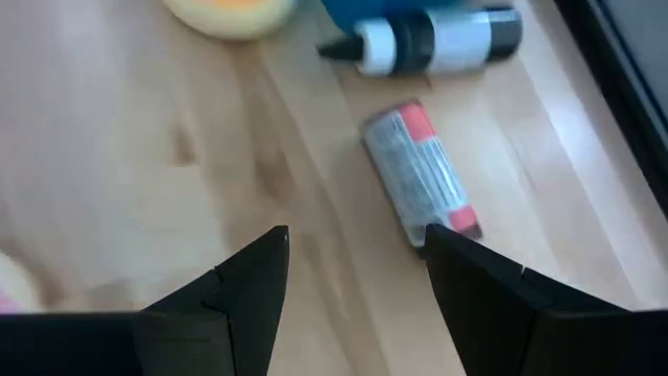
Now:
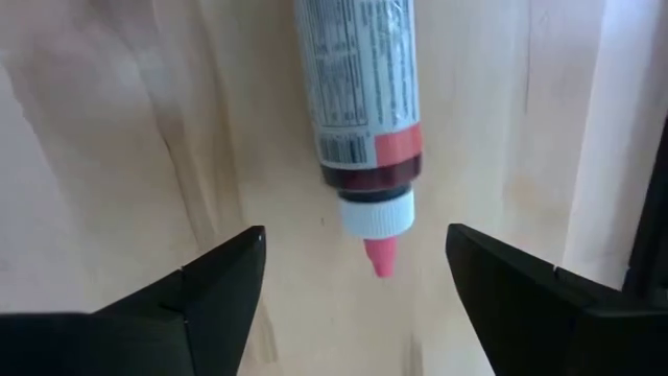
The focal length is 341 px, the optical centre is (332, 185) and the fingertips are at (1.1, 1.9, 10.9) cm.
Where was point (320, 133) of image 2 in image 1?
[410, 223]
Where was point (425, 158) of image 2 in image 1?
[484, 229]
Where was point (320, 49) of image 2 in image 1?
[401, 174]
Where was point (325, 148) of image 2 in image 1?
[415, 233]
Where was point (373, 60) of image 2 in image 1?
[431, 172]
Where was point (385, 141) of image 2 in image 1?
[453, 214]
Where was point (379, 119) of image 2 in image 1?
[445, 203]
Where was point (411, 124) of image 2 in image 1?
[466, 204]
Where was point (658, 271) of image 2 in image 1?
out of view
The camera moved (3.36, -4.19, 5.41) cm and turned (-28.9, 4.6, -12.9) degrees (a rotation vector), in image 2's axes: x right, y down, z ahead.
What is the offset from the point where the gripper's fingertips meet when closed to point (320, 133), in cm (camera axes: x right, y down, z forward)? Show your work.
Match in image 1: (410, 223)
Lens distortion: small
Without the rotation = (410, 223) rotated by (28.9, -4.6, 12.9) degrees = (395, 61)
Parallax in x = 395 − 320 = 75 px
Pixels from centre = 395 − 332 = 63 px
Depth = (focal length × move right − pixels from centre × move ahead) / parallax = (341 × 3.36 − 63 × 5.41) / 75 = (1145.76 − 340.83) / 75 = 804.93 / 75 = 10.7 cm
Right of the camera = (x − centre x) × depth / focal length = (320 − 332) × 10.7 / 341 = -0.4 cm
Down from the camera = (y − centre y) × depth / focal length = (133 − 185) × 10.7 / 341 = -1.6 cm
Offset = (right, down, depth) − fingertips = (-0.4, -1.6, 10.7) − (1.1, 1.9, 10.9) = (-1.5, -3.5, -0.2) cm
Is that point where the fingertips would close? no
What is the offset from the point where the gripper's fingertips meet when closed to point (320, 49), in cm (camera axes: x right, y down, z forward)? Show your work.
Match in image 1: (401, 174)
Lens distortion: small
Without the rotation = (401, 174) rotated by (28.9, -4.6, 12.9) degrees = (403, 2)
Parallax in x = 403 − 320 = 83 px
Pixels from centre = 403 − 332 = 71 px
Depth = (focal length × move right − pixels from centre × move ahead) / parallax = (341 × 3.36 − 71 × 5.41) / 83 = (1145.76 − 384.11) / 83 = 761.65 / 83 = 9.2 cm
Right of the camera = (x − centre x) × depth / focal length = (320 − 332) × 9.2 / 341 = -0.3 cm
Down from the camera = (y − centre y) × depth / focal length = (49 − 185) × 9.2 / 341 = -3.7 cm
Offset = (right, down, depth) − fingertips = (-0.3, -3.7, 9.2) − (1.1, 1.9, 10.9) = (-1.4, -5.6, -1.7) cm
Is that point where the fingertips would close? no
